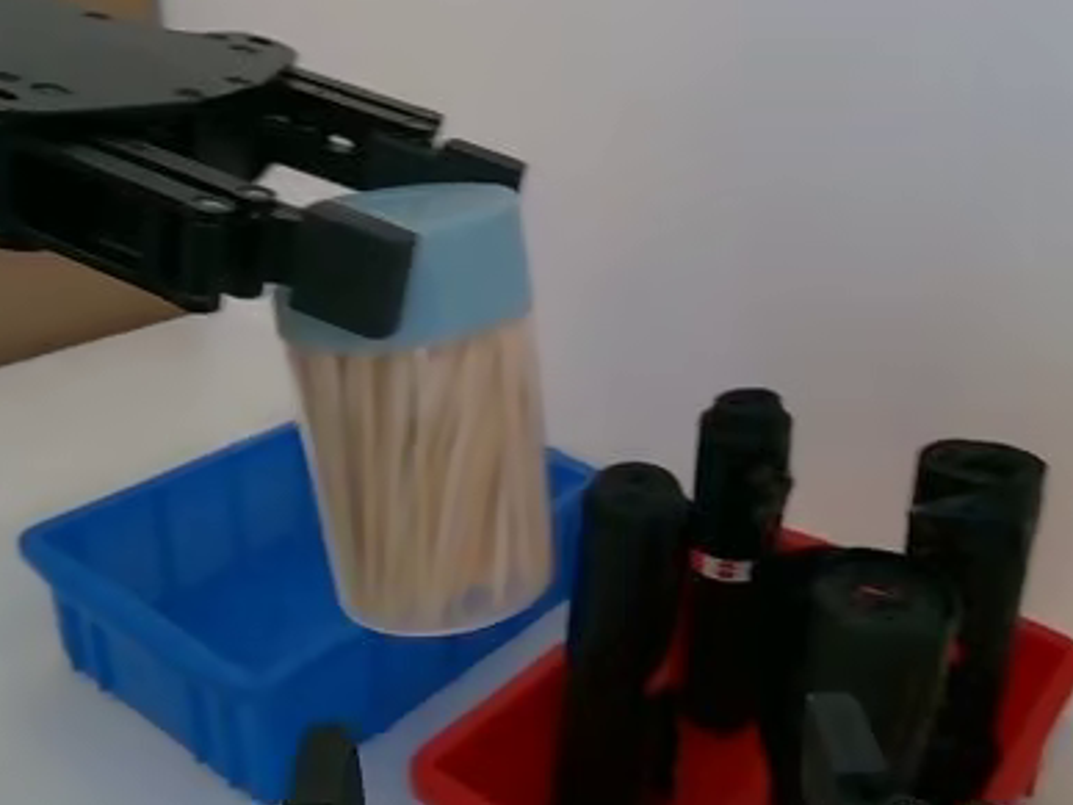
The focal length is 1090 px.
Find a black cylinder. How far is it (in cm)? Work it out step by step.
Pixel: (612, 753)
Opposite edges: (568, 656), (659, 666)
Apparent size = sqrt((659 - 568)**2 + (666 - 656)**2) = 92 px
Actual size ~ 3.2 cm
Distance from the camera = focal length * actual size / apparent size = 1090 * 3.2 / 92 = 37.9 cm
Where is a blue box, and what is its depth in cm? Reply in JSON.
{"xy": [189, 579], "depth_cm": 57.7}
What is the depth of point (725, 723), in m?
0.49
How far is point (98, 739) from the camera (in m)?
0.48
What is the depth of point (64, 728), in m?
0.49
